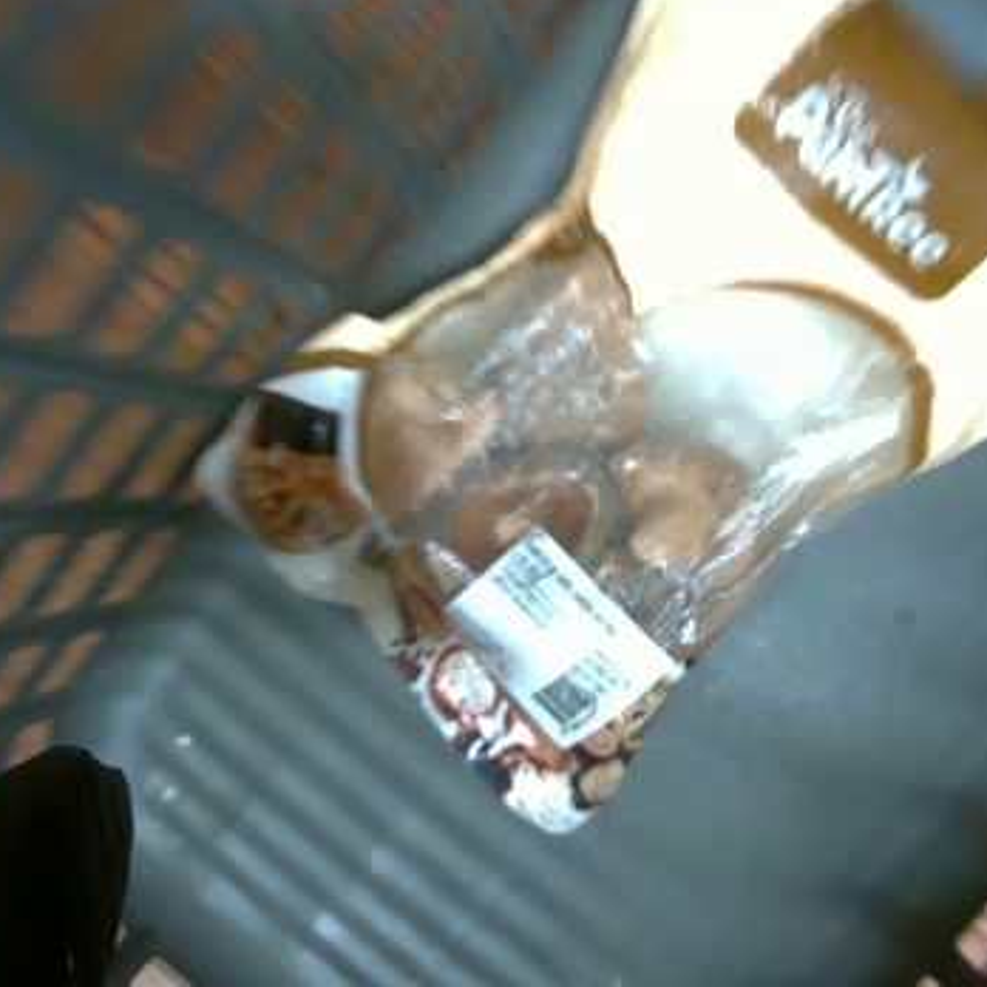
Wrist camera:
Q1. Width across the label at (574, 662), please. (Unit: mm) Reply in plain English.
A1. The label at (574, 662) has a width of 49 mm.

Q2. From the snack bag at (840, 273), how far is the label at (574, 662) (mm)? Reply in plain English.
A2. The distance separating the snack bag at (840, 273) and the label at (574, 662) is roughly 116 mm.

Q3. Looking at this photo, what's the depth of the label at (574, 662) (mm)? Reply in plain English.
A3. The label at (574, 662) has a depth from the camera of 228 mm.

